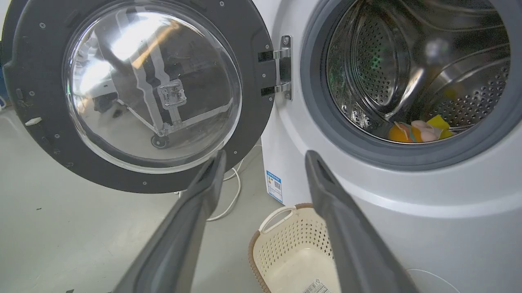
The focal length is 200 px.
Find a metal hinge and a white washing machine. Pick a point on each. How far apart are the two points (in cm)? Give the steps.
Metal hinge: at (282, 54), depth ~ 43.3 cm
White washing machine: at (153, 81), depth ~ 32.7 cm
Offset across the image ~ 24.3 cm
Depth offset = 43.3 - 32.7 = 10.6 cm
Distance = sqrt(offset across the image**2 + depth offset**2) = sqrt(24.3**2 + 10.6**2) = 26.5 cm
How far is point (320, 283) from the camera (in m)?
0.49
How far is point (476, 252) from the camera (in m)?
0.29
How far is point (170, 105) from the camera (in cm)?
34.5
